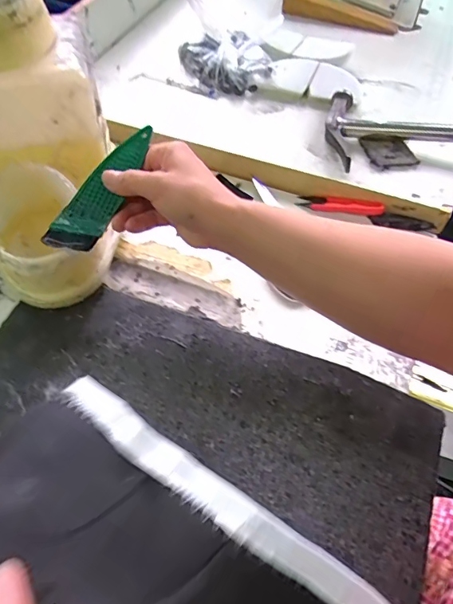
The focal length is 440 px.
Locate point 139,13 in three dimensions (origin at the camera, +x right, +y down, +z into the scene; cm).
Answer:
(-15.2, -50.7, 77.8)

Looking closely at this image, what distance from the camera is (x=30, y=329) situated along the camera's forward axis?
1.376 feet

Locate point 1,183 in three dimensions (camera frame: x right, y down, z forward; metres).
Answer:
(-0.205, -0.108, 0.404)

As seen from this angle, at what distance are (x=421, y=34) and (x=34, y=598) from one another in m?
0.983

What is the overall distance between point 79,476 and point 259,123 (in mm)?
528

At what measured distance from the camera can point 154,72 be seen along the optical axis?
702 mm

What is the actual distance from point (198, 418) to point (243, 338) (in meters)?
0.089

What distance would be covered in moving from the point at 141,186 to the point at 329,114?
33.8cm

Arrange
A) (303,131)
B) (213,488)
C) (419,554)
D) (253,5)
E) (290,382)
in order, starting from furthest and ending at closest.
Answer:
(253,5) > (303,131) > (290,382) > (419,554) > (213,488)

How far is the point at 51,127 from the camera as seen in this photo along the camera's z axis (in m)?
0.407

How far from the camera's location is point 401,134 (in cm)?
56.2

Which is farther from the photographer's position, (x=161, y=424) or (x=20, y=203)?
(x=20, y=203)

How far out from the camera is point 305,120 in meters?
0.609

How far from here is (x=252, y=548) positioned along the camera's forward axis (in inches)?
7.92

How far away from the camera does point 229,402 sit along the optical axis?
1.256 feet

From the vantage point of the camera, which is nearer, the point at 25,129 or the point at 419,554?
the point at 419,554

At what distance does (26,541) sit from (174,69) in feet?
2.212

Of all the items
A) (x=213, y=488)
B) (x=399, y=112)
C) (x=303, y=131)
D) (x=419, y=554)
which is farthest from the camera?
(x=399, y=112)

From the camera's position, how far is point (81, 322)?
42.6cm

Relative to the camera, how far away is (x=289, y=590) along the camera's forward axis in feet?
0.654

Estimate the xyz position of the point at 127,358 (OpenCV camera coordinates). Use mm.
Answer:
(-90, 51, 403)

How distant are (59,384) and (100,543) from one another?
193 millimetres

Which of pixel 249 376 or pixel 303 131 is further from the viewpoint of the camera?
pixel 303 131
